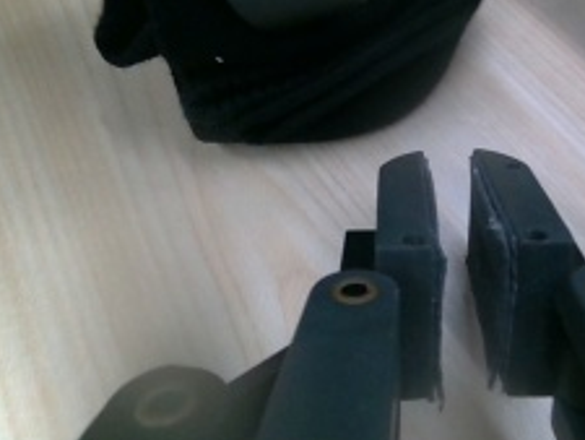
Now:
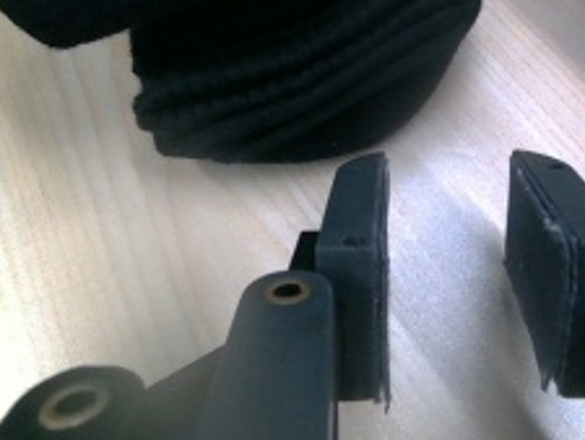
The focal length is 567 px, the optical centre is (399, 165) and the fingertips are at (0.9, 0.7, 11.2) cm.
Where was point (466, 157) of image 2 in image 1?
[468, 124]
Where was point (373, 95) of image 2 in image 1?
[392, 72]
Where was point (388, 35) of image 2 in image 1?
[404, 20]
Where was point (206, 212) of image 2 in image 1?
[236, 189]
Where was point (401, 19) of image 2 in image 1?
[415, 6]
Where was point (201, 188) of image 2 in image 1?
[229, 167]
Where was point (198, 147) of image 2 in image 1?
[235, 131]
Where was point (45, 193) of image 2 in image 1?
[81, 170]
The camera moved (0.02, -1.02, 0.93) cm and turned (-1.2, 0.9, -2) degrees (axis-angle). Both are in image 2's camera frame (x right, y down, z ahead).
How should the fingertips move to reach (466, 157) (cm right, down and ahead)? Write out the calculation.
In image 1: (468, 124)
Lens distortion: small
Without the rotation = (468, 124) rotated by (1.2, -0.9, 2) degrees = (461, 114)
Disparity in y = 114 - 157 = -43 px
Pixels from centre = 114 - 165 = -51 px
Depth = (focal length * move down - pixels from centre * move ahead) / disparity = (567 * (-1.02) - (-51) * 0.93) / (-43) = (-578.34 - (-47.43)) / (-43) = -530.91 / (-43) = 12.3 cm
Right of the camera = (x - centre x) * depth / focal length = (466 - 399) * 12.3 / 567 = 1.5 cm
Down from the camera = (y - centre y) * depth / focal length = (157 - 165) * 12.3 / 567 = -0.2 cm
From the fingertips = (right, down, depth) - fingertips = (1.5, -0.2, 12.3) - (0.9, 0.7, 11.2) = (0.6, -0.9, 1.1) cm
Between the fingers? maybe
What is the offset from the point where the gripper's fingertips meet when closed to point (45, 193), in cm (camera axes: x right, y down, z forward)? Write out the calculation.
In image 1: (81, 170)
Lens distortion: small
Without the rotation = (81, 170) rotated by (1.2, -0.9, 2) degrees = (69, 147)
Disparity in y = 147 - 193 = -46 px
Pixels from centre = 147 - 165 = -18 px
Depth = (focal length * move down - pixels from centre * move ahead) / disparity = (567 * (-1.02) - (-18) * 0.93) / (-46) = (-578.34 - (-16.74)) / (-46) = -561.6 / (-46) = 12.2 cm
Right of the camera = (x - centre x) * depth / focal length = (45 - 399) * 12.2 / 567 = -7.6 cm
Down from the camera = (y - centre y) * depth / focal length = (193 - 165) * 12.2 / 567 = 0.6 cm
From the fingertips = (right, down, depth) - fingertips = (-7.6, 0.6, 12.2) - (0.9, 0.7, 11.2) = (-8.5, -0.1, 1.0) cm
Between the fingers? no
